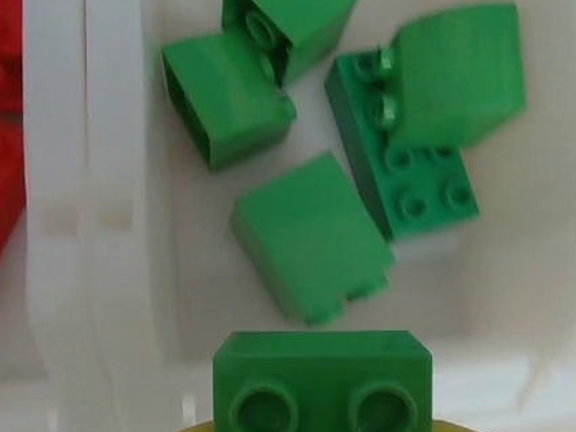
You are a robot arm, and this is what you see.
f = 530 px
### How wide does the larger green brick at (451, 77) measure in cm? Answer in JSON.
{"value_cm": 4.2}

### Distance of the green lego at (324, 411) relative to the larger green brick at (451, 77) in cm? Answer in JSON.
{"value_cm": 10.9}

### What depth would a depth sensor at the camera report for the green lego at (324, 411) in cm? Answer in JSON.
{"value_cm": 7.5}

### Let me know the depth of the larger green brick at (451, 77). (in cm) Answer in JSON.
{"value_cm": 14.9}

